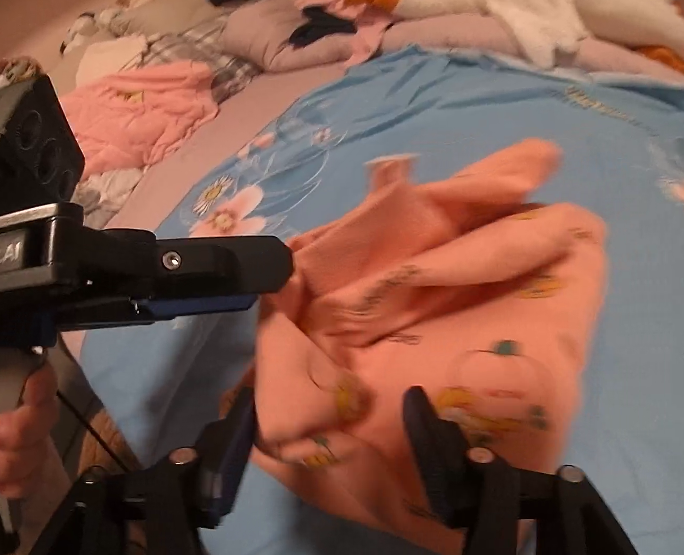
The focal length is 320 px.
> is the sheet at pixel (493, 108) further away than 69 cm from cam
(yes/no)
No
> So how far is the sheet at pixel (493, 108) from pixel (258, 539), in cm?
Roughly 47.0 cm.
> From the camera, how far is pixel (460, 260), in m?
About 0.133 m from the camera.
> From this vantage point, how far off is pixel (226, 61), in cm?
75.1 cm from the camera.
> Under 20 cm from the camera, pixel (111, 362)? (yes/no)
No
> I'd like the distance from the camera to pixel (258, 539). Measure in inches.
Approximately 5.3 in.
